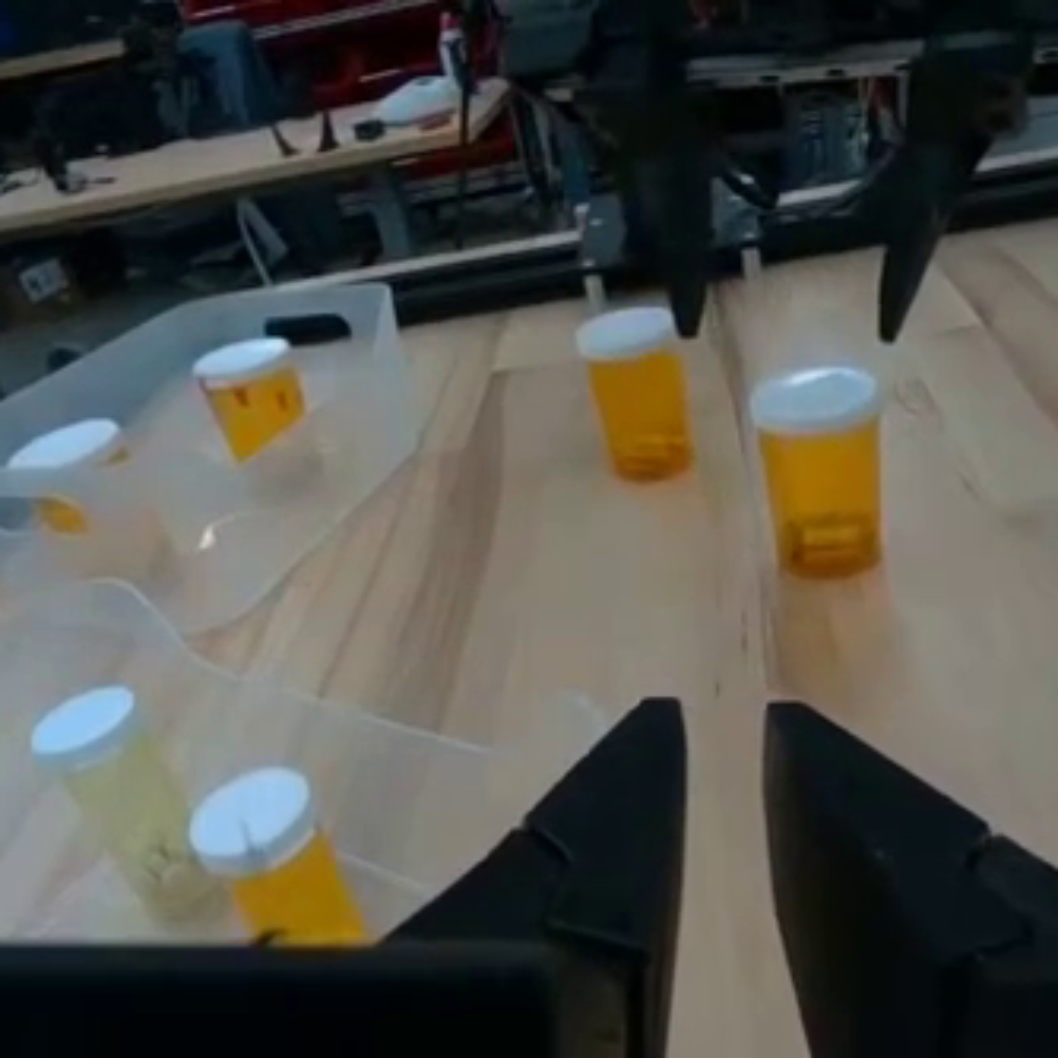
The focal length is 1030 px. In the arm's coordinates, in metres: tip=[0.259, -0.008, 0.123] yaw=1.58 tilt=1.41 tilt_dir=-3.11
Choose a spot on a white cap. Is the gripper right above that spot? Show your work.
White cap: pixel (254, 818)
Going straight down, the gripper lands: below the picture
Error right in the picture ≈ -0.107 m
Error up in the picture ≈ 0.082 m
Picture right, in the arm's axes = (cos(yaw), sin(yaw)) = (cos(1.58), sin(1.58)) = (-0.009, 1.000)
Picture up, in the arm's axes = (-sin(yaw), cos(yaw)) = (-1.000, -0.009)
Move = error right × picture right + error up × picture up = -0.107 × (-0.009, 1.000) + 0.082 × (-1.000, -0.009) = (-0.081, -0.108) m
New position = tip + move = (0.259, -0.008) + (-0.081, -0.108) = (0.178, -0.116) m
Length of the move = √((-0.081)² + (-0.108)²) = 0.135 m
Lined up (within 0.02 m)? 0.135 ≥ 0.02, so no
